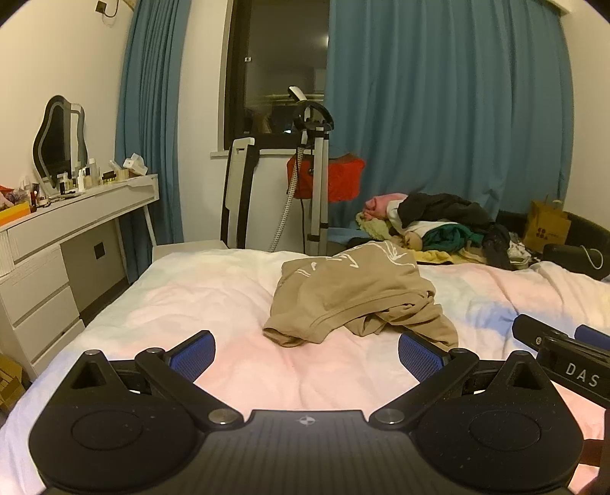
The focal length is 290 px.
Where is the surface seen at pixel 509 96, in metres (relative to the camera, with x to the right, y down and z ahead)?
(1.141, -0.980, 1.134)

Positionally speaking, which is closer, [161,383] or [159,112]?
[161,383]

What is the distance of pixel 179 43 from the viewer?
1.252 meters

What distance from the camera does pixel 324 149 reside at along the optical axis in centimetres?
109.9

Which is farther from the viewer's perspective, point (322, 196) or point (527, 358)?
point (322, 196)

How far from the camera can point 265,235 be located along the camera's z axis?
70.08 inches

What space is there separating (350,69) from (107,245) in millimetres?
1871

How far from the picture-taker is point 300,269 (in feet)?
1.678

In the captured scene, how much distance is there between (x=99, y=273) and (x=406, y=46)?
7.664 ft

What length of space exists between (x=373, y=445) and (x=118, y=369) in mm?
84

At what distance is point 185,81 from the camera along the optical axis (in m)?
1.411

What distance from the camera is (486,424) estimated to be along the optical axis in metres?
0.048

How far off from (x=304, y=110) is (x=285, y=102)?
717 mm

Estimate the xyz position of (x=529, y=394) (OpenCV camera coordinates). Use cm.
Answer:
(5.9, 3.6, 5.4)

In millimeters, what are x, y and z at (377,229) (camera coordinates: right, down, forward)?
(314, -171, 1359)

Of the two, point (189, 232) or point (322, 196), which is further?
point (189, 232)

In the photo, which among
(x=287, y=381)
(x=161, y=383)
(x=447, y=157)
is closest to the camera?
(x=161, y=383)

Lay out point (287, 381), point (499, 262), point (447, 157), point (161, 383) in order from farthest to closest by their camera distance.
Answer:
point (447, 157) → point (499, 262) → point (287, 381) → point (161, 383)

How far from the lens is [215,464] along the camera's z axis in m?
0.043

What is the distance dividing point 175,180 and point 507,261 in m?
1.906

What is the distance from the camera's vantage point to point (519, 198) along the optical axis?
1382 mm

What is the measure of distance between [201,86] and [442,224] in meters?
1.617

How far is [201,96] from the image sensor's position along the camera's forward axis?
4.805 feet
